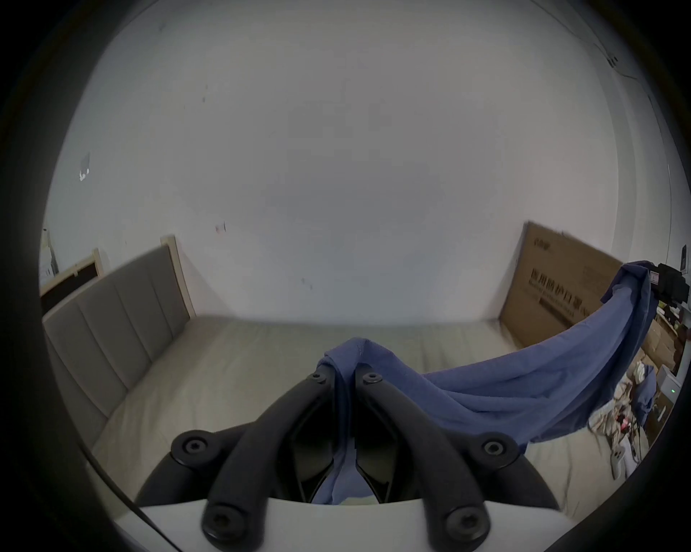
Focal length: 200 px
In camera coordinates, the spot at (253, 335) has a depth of 70.4 cm.
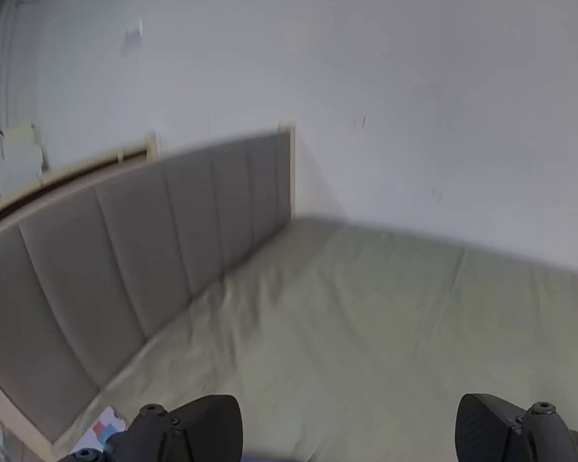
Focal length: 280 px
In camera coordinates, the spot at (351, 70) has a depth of 91.4 cm.
